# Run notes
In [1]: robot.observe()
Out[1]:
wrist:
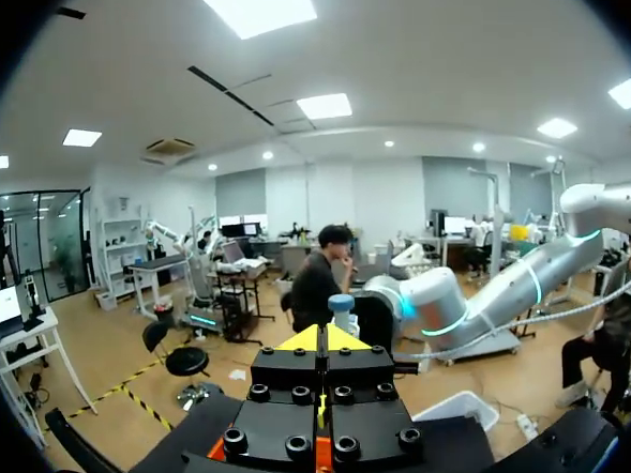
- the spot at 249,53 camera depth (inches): 53.7
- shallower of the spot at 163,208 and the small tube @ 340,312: small tube @ 340,312
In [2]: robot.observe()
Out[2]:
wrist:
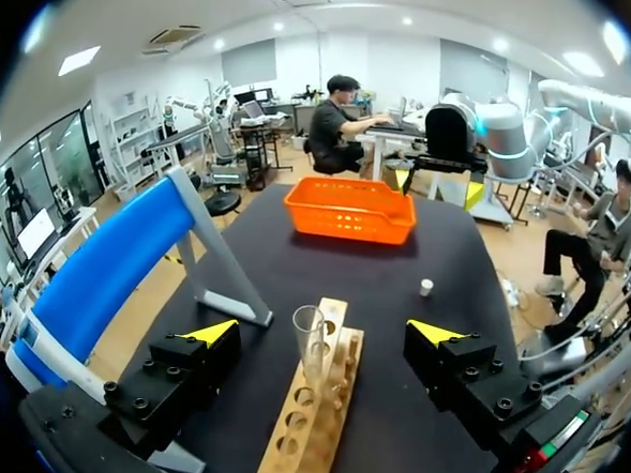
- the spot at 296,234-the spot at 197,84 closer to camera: spot at 296,234
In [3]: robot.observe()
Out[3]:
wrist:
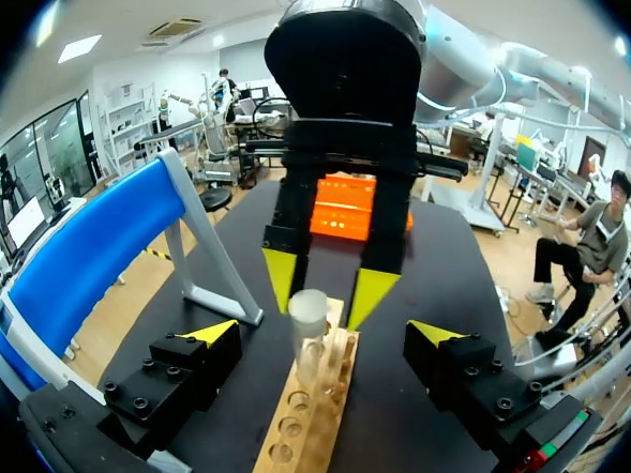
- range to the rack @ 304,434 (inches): 5.8
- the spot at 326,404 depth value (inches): 8.9
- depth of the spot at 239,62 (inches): 168.1
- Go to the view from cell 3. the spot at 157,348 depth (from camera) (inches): 2.3
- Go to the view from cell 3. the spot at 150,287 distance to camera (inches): 51.3
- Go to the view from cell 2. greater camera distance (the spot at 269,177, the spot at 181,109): spot at 181,109
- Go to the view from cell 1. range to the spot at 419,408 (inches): 40.5
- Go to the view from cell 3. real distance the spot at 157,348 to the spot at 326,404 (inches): 9.7
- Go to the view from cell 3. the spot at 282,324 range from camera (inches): 13.4
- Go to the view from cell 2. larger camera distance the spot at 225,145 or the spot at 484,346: spot at 225,145
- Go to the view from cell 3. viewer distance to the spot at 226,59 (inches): 166.8
